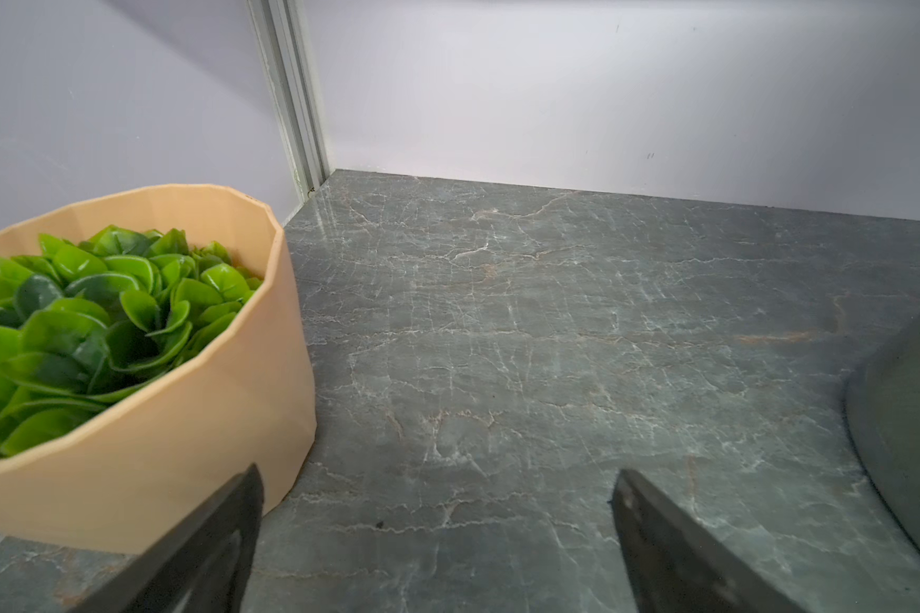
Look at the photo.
the tan plant pot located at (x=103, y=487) ahead of fingertips along the gripper's axis (m):
0.006
the tan plant pot left-right relation to gripper:
left
